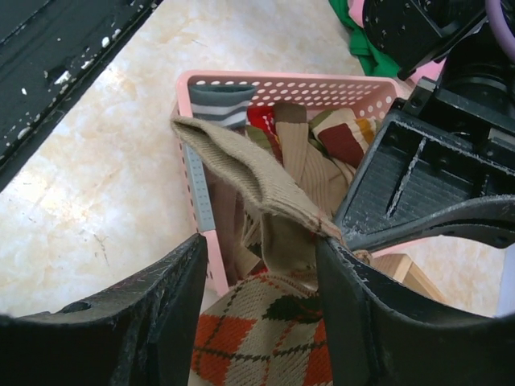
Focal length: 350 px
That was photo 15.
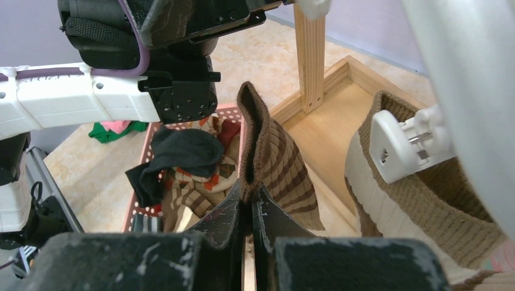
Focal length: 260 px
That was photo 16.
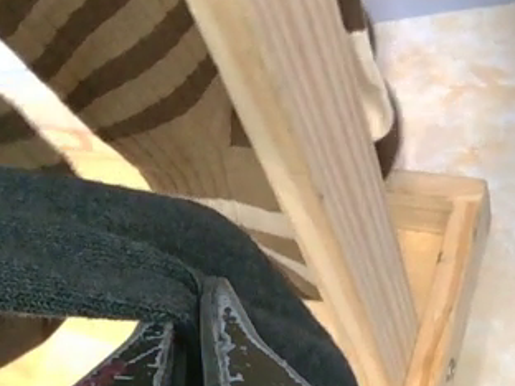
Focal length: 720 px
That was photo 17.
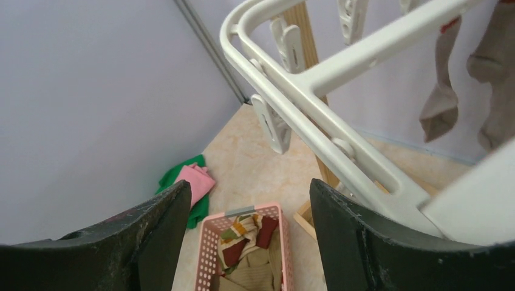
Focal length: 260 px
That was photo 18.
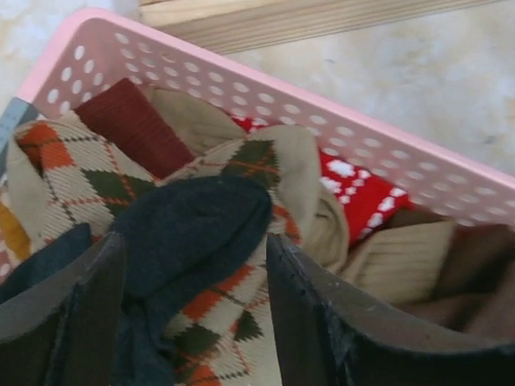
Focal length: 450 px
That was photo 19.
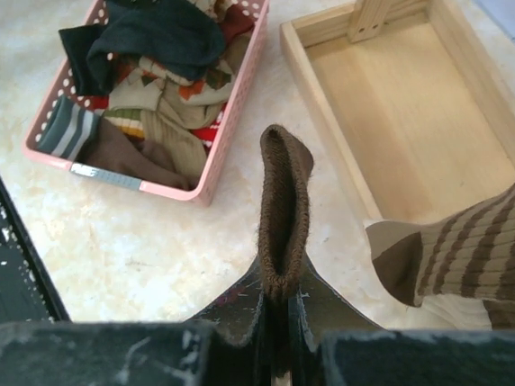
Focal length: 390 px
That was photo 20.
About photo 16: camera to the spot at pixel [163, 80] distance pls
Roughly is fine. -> 251 mm
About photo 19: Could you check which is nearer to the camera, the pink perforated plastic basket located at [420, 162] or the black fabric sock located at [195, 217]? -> the black fabric sock
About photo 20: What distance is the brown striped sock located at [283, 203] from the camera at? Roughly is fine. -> 113 mm
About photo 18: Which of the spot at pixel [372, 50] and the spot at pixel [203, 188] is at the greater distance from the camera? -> the spot at pixel [203, 188]
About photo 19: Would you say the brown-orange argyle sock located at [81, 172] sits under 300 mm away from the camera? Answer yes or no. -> yes
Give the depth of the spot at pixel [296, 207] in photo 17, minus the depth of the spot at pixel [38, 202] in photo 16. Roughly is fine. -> -375 mm
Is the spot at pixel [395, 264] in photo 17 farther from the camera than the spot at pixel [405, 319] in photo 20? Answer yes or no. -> no
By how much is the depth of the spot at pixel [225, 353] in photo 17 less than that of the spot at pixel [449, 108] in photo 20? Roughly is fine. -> 409 mm
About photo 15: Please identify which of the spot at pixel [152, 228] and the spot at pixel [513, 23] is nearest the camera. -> the spot at pixel [513, 23]
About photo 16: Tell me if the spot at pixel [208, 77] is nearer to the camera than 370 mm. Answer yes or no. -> yes
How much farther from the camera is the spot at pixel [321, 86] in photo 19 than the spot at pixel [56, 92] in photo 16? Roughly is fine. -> 76 mm
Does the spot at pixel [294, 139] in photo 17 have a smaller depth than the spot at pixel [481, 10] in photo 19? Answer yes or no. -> yes
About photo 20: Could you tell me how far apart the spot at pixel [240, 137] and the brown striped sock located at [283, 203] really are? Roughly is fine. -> 419 mm
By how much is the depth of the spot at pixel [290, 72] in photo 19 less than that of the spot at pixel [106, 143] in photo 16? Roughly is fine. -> 353 mm
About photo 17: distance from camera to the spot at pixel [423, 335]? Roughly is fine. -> 384 mm
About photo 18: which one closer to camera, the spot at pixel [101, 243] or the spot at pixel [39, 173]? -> the spot at pixel [101, 243]
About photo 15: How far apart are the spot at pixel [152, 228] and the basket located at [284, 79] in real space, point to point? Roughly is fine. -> 205 mm
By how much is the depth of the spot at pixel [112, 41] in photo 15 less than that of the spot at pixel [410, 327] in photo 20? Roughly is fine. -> 56 mm
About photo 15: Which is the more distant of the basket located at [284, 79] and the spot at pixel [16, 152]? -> the basket located at [284, 79]
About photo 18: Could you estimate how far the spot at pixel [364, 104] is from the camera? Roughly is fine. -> 652 mm
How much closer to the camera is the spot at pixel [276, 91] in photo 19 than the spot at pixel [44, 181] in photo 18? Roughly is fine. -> 459 mm
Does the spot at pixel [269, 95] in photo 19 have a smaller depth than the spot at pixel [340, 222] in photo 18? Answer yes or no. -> no
